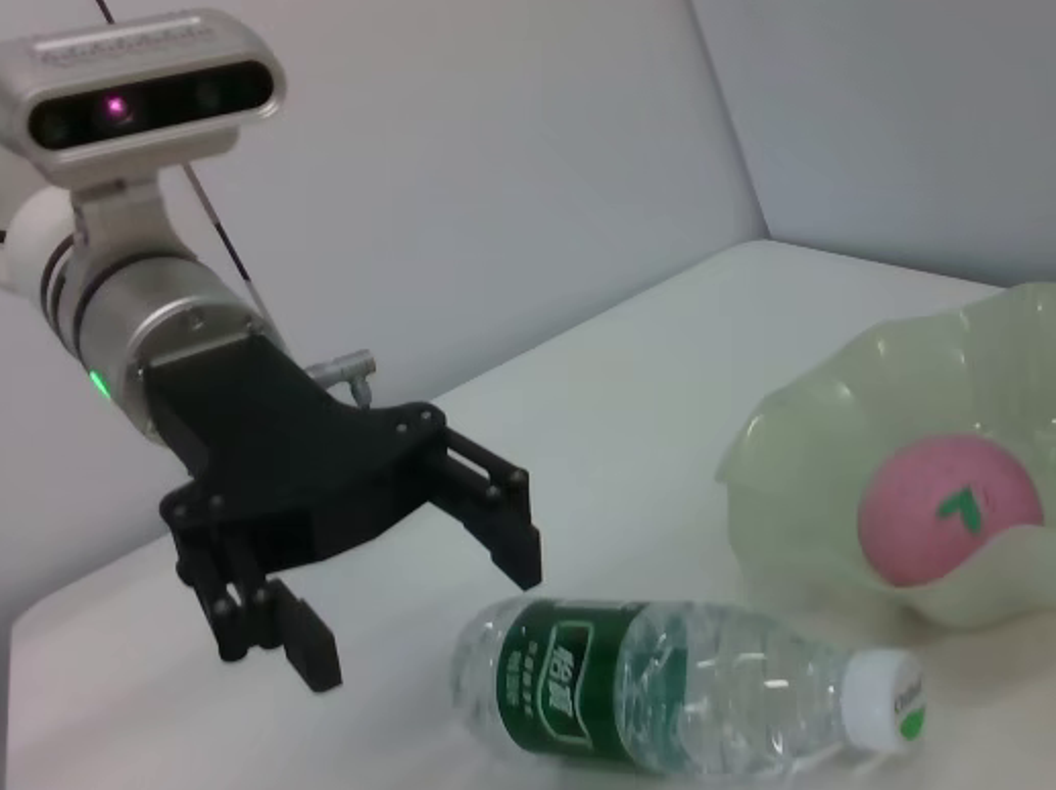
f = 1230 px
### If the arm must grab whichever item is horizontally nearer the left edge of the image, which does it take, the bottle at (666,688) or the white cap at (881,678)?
the bottle

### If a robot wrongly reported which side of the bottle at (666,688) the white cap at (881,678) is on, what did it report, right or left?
left

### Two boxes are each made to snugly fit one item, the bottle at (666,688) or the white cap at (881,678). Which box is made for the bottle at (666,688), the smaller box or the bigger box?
the bigger box

